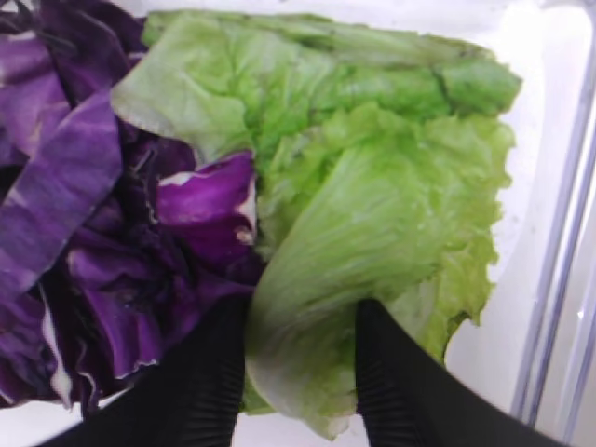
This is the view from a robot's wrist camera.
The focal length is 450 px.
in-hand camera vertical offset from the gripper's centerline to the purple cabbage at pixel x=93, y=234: up 2.1 cm
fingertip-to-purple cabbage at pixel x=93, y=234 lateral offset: left 5.8 cm
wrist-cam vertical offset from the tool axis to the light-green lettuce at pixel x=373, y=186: up 4.4 cm
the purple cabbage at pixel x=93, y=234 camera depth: 12.8 cm
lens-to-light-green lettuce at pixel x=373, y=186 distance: 9.5 cm
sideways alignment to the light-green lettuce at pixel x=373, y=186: right 1.6 cm
